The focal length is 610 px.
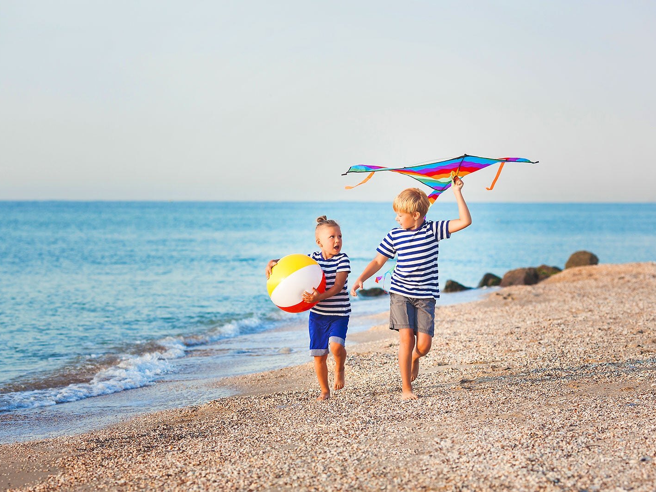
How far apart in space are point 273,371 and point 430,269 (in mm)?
3667

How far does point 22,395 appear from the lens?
842 cm

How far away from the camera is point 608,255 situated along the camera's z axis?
38136 millimetres

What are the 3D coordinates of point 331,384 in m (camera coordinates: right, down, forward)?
(0.04, 1.67, 7.36)

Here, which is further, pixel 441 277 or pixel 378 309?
pixel 441 277

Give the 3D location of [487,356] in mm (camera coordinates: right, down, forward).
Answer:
(2129, 1477, 8149)

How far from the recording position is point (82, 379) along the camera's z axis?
31.1ft

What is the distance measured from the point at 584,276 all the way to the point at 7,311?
1757 centimetres

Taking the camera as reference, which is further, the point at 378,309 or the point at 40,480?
the point at 378,309

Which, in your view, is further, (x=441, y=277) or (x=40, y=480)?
(x=441, y=277)

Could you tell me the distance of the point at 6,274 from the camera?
85.8ft

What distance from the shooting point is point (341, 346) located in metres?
5.99

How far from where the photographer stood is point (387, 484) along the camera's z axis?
3.85 meters

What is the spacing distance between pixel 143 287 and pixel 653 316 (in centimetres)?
1630

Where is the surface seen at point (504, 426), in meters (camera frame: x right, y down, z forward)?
(1.41, 1.44, 4.88)

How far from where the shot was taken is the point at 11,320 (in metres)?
15.1

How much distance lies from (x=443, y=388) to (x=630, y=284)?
1330 cm

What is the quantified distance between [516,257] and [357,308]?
22.4m

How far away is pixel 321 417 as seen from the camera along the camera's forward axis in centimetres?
553

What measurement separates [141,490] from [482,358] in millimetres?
5164

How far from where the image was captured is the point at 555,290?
17073 mm

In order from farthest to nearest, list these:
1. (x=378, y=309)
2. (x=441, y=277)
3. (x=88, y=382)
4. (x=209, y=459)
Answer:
(x=441, y=277) → (x=378, y=309) → (x=88, y=382) → (x=209, y=459)

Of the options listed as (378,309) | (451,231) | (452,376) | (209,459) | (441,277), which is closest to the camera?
(209,459)
